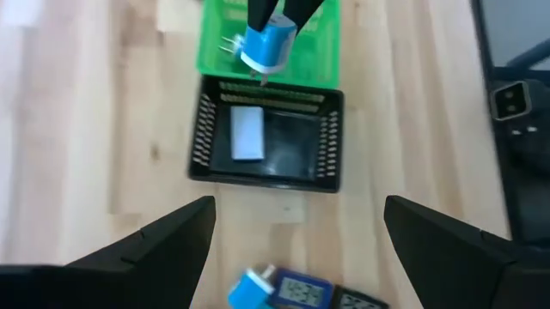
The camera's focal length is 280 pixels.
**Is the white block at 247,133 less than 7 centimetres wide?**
yep

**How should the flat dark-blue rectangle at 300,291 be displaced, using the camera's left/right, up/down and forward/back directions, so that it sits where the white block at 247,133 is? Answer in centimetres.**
5.9 centimetres to the left, 17.6 centimetres up and 1.5 centimetres forward

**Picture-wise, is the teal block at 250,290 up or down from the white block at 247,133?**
down

